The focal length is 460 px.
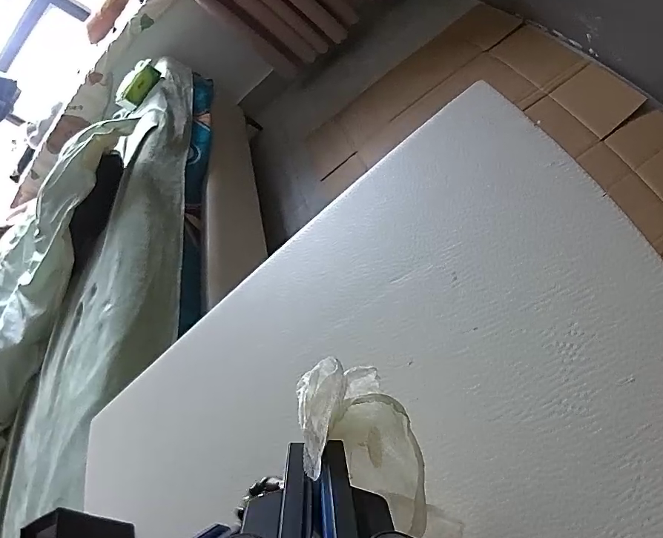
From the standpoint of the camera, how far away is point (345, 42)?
153.7 cm

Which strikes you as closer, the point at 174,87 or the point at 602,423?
the point at 602,423

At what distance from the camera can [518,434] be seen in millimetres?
135

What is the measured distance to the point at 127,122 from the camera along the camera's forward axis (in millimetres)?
807

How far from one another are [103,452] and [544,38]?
1.10 meters

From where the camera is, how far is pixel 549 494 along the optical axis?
11.7cm

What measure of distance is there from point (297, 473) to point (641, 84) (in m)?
0.86

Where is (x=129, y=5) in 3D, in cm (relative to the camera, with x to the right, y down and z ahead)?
(-89.5, -126.9, 172.1)

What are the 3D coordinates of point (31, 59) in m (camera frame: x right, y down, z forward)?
(-1.694, -1.313, 2.050)

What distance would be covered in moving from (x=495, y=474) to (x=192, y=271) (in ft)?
2.23

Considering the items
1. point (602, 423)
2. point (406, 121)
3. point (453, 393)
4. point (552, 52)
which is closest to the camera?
point (602, 423)

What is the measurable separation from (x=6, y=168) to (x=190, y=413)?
8.531 feet

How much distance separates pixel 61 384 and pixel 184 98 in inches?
35.88

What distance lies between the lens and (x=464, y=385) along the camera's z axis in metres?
0.16

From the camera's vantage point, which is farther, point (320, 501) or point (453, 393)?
point (453, 393)

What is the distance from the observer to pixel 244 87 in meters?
1.64

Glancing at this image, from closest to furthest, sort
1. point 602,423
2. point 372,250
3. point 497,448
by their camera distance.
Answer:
point 602,423 → point 497,448 → point 372,250

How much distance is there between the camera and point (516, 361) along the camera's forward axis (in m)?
0.15

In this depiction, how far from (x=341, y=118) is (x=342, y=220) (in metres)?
1.10

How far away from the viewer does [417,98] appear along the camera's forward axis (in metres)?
1.07

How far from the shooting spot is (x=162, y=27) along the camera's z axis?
1394 mm

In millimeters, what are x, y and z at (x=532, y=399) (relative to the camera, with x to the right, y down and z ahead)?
(68, 41, 137)

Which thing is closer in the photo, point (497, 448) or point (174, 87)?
point (497, 448)
